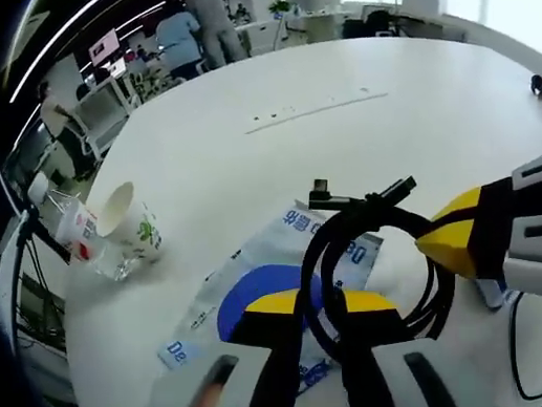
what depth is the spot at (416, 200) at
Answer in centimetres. 21.2 cm
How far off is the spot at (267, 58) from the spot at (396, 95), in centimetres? 54.8 cm
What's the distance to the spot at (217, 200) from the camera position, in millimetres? 289 mm
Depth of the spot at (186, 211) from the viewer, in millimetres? 293 mm
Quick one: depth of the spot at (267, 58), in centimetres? 70.5 cm
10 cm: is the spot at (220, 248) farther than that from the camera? yes
